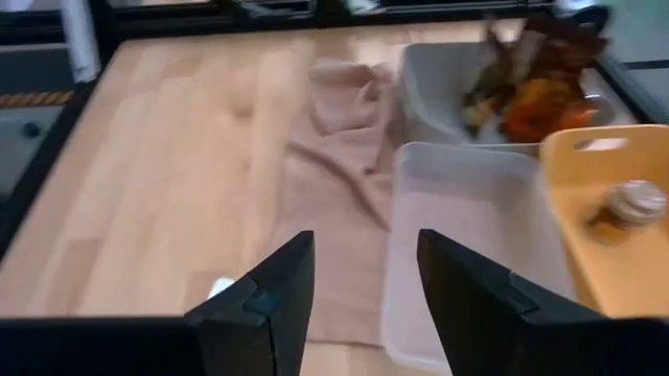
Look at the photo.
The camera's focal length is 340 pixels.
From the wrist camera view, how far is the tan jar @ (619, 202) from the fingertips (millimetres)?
300 mm.
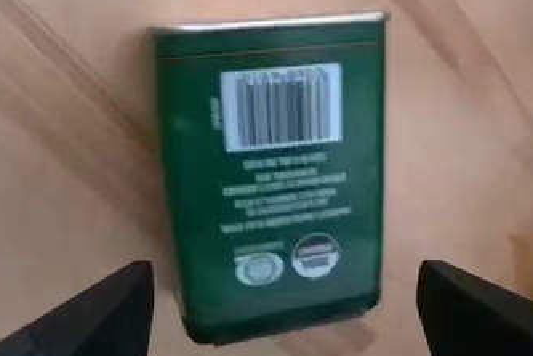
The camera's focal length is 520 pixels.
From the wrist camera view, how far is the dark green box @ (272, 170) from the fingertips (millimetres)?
30 mm.
